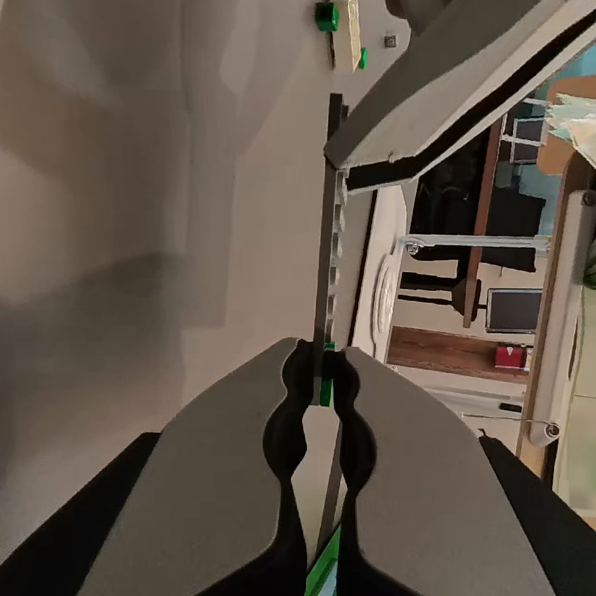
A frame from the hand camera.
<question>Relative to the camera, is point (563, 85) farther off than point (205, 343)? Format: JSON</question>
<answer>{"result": true}</answer>
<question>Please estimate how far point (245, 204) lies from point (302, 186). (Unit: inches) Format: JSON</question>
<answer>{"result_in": 2.6}</answer>
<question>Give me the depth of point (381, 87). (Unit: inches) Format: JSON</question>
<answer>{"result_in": 4.7}</answer>
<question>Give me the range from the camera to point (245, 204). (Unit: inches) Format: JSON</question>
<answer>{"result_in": 8.2}</answer>
